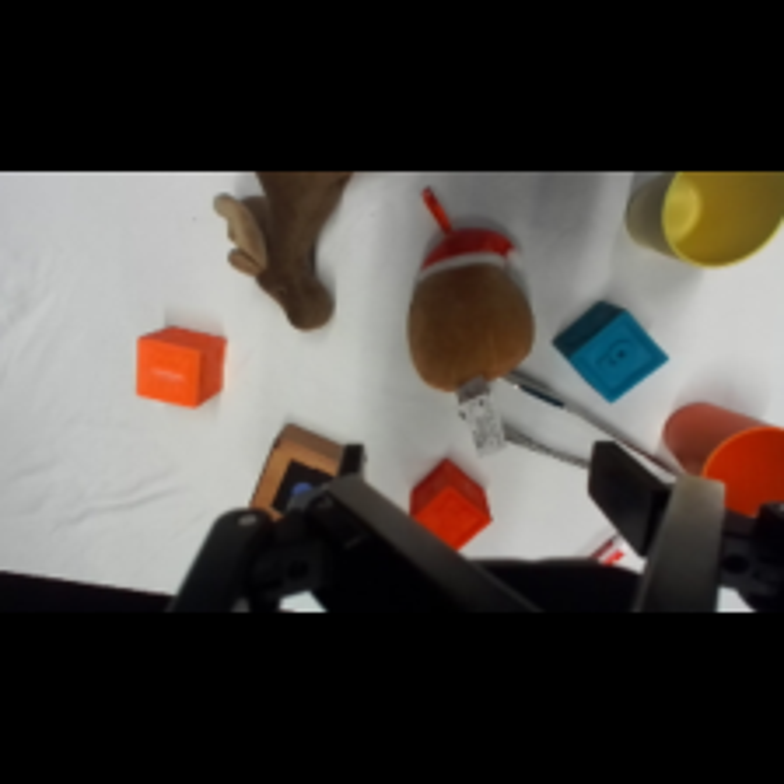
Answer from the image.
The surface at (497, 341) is eight centimetres above the tabletop.
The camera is thirty-nine centimetres above the tabletop.
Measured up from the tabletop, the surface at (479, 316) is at eight centimetres.
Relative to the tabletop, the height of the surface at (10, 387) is zero centimetres.
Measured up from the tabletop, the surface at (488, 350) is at eight centimetres.
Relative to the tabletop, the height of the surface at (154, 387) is five centimetres.
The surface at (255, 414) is zero centimetres above the tabletop.
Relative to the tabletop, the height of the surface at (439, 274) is five centimetres.
